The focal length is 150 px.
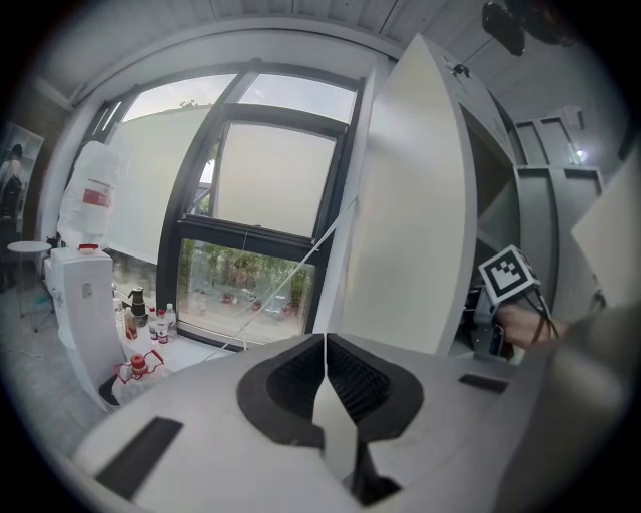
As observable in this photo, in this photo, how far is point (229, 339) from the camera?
804 mm

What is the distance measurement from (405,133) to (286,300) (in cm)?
100.7

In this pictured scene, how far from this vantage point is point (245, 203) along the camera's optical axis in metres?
0.898

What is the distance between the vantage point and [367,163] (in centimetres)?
48.1

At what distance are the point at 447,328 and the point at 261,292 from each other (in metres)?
0.957

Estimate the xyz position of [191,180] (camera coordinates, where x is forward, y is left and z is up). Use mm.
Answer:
(681, 791, 465)

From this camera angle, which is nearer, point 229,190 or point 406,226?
point 406,226

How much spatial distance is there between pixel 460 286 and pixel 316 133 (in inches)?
44.49

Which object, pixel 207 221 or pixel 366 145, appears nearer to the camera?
pixel 366 145

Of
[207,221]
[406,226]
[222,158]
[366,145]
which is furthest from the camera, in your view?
[222,158]

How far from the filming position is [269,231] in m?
0.764

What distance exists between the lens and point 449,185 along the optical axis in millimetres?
153

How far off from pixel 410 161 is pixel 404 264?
202mm

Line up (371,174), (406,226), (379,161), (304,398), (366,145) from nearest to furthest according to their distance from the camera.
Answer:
(304,398) < (406,226) < (379,161) < (371,174) < (366,145)

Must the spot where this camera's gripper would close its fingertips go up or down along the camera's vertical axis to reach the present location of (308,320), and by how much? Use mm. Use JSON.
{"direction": "down", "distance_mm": 300}

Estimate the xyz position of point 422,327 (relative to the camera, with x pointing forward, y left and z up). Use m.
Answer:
(0.159, -0.123, -0.086)

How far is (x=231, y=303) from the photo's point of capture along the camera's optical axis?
2.962 ft

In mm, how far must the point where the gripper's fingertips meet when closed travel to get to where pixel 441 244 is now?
163

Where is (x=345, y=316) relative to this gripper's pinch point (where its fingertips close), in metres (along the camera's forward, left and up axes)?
(0.302, -0.054, -0.113)

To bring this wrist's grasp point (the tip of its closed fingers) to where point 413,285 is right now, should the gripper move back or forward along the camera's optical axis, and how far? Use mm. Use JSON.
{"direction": "forward", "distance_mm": 84}

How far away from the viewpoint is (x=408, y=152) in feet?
0.814

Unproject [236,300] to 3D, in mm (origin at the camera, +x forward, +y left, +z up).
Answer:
(904, 571, -280)

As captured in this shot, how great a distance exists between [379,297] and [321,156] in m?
0.987

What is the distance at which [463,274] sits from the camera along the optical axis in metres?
0.131

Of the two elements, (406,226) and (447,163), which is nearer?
(447,163)

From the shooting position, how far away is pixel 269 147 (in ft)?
2.775

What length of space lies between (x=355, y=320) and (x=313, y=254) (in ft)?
1.678
